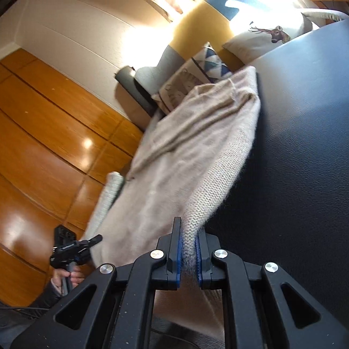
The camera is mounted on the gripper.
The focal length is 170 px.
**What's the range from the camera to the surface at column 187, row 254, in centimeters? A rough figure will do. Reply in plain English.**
The camera is 9 cm from the surface at column 187, row 254.

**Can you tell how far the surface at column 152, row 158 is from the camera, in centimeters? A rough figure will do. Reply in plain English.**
The camera is 41 cm from the surface at column 152, row 158.

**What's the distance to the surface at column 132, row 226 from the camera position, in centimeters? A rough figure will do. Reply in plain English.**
About 28 cm from the camera.

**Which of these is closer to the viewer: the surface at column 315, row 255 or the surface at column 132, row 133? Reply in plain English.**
The surface at column 315, row 255, it seems.

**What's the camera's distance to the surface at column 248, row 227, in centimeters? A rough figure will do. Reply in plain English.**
Its depth is about 14 cm.

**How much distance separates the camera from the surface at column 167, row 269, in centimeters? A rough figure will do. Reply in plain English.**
7 cm or so.

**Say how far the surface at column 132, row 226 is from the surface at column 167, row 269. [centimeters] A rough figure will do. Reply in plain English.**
Straight line: 23 cm.

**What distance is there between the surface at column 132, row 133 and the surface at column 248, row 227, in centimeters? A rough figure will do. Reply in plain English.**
It comes to 164 cm.

